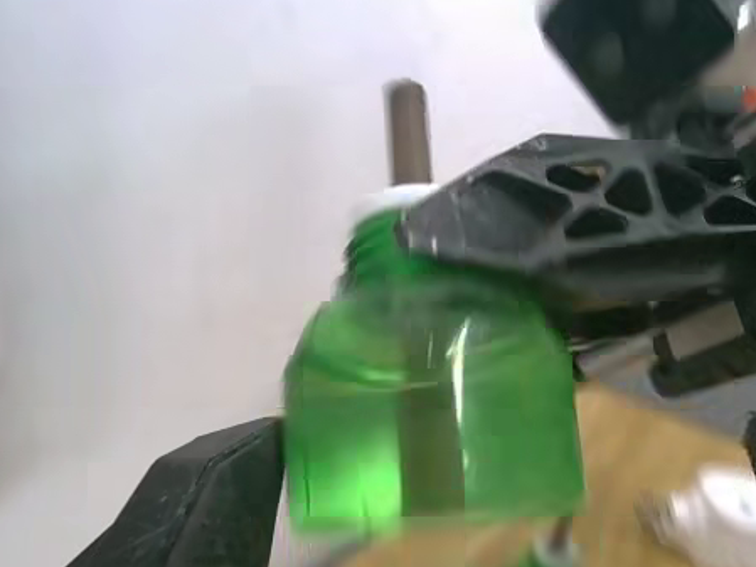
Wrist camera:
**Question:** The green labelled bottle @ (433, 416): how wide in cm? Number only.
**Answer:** 4.1

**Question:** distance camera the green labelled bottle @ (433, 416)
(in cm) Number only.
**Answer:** 9.1

